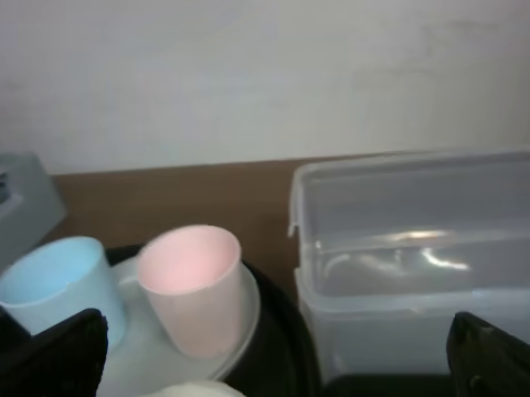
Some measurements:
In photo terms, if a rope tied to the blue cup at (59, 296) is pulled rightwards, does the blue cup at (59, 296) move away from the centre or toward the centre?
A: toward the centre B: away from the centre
A: toward the centre
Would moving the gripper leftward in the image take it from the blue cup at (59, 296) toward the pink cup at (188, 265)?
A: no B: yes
A: no
